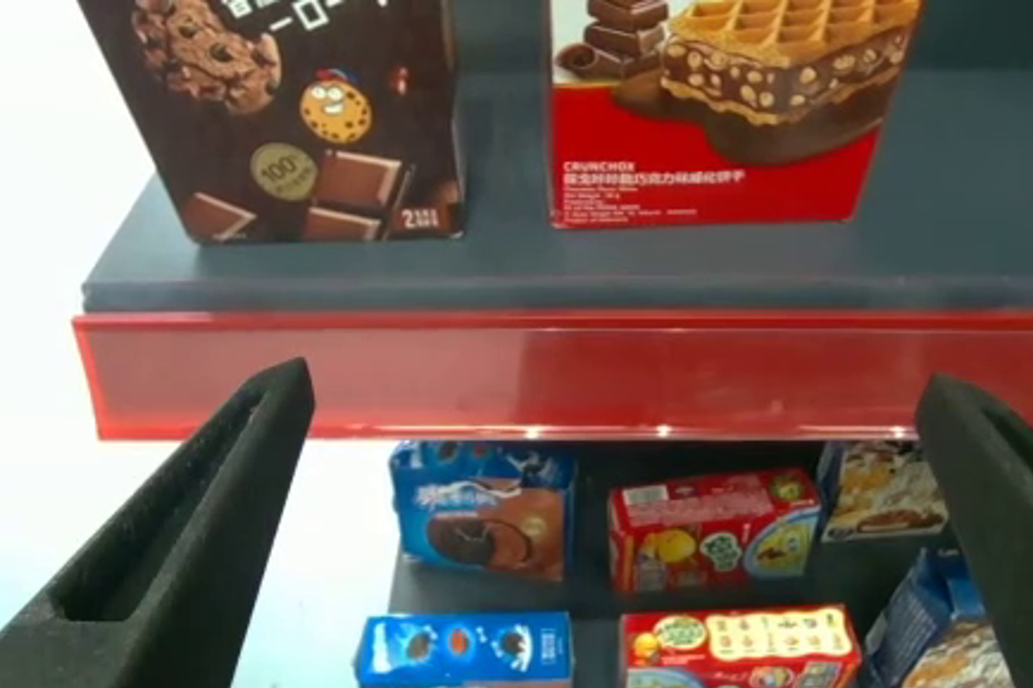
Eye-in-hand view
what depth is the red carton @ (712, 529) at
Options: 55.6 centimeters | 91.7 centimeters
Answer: 55.6 centimeters
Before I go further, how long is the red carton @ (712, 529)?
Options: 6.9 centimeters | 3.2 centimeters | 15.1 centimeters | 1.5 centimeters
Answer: 15.1 centimeters
